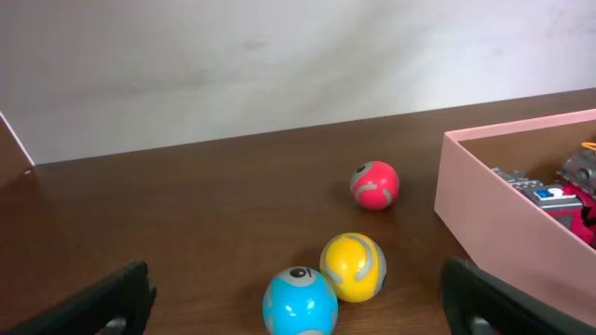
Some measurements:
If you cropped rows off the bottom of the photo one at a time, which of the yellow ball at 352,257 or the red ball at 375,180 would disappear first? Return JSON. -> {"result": "the yellow ball"}
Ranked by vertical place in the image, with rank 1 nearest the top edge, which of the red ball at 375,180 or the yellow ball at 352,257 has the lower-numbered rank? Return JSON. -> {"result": "the red ball"}
